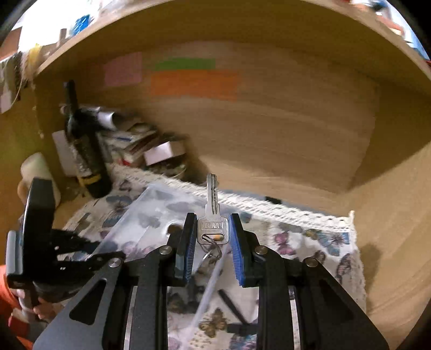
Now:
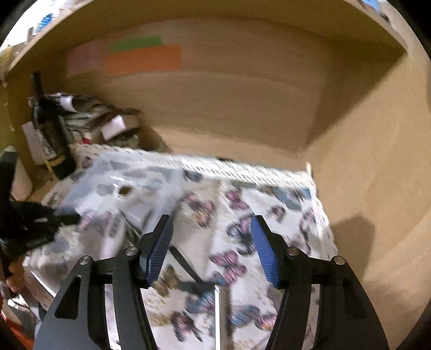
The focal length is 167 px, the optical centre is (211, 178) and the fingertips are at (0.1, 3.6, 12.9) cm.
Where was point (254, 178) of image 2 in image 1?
[300, 221]
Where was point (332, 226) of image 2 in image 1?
[365, 273]
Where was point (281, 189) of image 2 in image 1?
[324, 233]
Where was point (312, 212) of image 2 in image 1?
[348, 258]
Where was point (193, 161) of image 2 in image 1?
[241, 198]
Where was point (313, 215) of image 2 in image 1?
[349, 261]
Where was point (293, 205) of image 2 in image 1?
[332, 250]
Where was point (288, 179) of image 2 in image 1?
[330, 224]
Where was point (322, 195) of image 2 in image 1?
[360, 243]
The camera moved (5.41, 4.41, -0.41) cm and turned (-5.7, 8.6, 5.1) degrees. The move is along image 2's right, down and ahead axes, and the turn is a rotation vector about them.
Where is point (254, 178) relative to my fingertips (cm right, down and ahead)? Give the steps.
Same point in image 1: (300, 221)
Lens distortion: too large to triangulate
Estimated depth ≈ 34.1 cm
Right of the camera = (x − centre x) × depth / focal length = (254 − 211) × 34.1 / 167 = 8.8 cm
Down from the camera = (y − centre y) × depth / focal length = (178 − 178) × 34.1 / 167 = 0.0 cm
Offset = (right, down, depth) − fingertips = (8.8, 0.0, 34.1) − (0.1, 3.6, 12.9) = (8.7, -3.6, 21.2) cm
Is that point where the fingertips would close? no
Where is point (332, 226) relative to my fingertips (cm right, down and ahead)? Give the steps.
Same point in image 1: (365, 273)
Lens distortion: too large to triangulate
Estimated depth ≈ 21.4 cm
Right of the camera ≈ 20.0 cm
Down from the camera ≈ 7.9 cm
Offset = (right, down, depth) − fingertips = (20.0, 7.9, 21.4) − (0.1, 3.6, 12.9) = (19.9, 4.3, 8.5) cm
Is that point where the fingertips would close? no
